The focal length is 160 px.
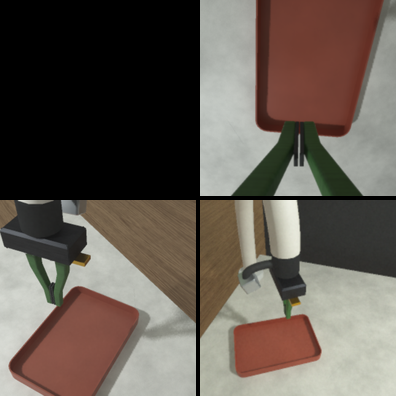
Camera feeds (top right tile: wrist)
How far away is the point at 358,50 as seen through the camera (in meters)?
0.220

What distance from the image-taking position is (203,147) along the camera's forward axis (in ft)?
0.941

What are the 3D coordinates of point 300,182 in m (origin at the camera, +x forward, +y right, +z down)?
(0.319, 0.005, 0.164)

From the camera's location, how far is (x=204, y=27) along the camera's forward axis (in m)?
0.214

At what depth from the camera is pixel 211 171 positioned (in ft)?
1.010

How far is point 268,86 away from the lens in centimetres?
24.1

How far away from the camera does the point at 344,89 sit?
0.242m

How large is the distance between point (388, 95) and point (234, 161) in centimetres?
28.7

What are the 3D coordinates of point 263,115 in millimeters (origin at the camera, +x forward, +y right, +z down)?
(260, -54, 28)

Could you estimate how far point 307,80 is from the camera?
0.779 feet

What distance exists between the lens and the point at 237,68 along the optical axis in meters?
0.234

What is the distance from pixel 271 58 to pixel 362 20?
0.129 m

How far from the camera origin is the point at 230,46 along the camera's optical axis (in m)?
0.222

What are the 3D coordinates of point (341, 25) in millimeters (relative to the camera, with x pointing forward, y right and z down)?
(209, 57, -94)
